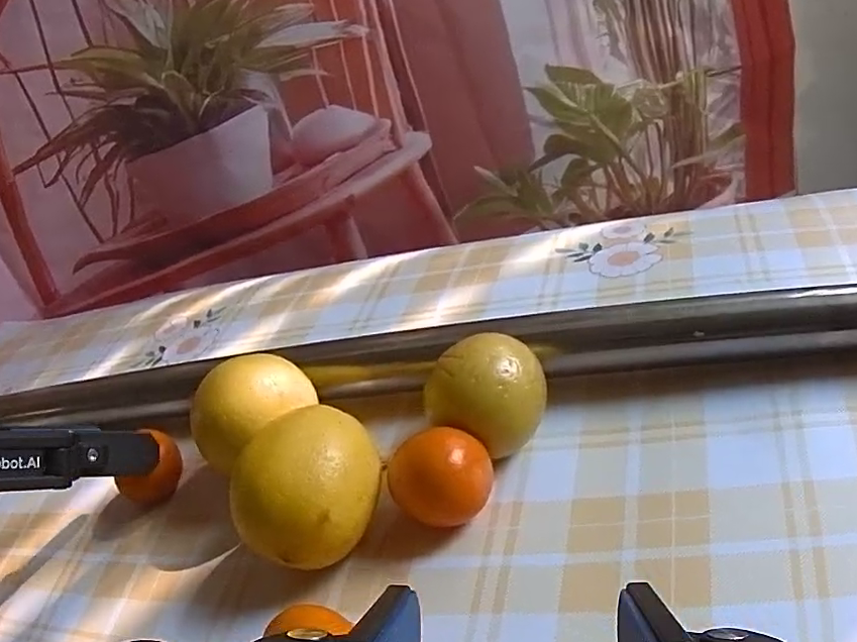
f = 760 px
If this photo were printed across a two-page spread, which page would the yellow citrus fruit @ (241, 394) be on, left or right?
Left

If the camera were centred on the dull yellow lemon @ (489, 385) and should pan to centre the yellow citrus fruit @ (241, 394), which pan direction would be an error, left or right?
Right

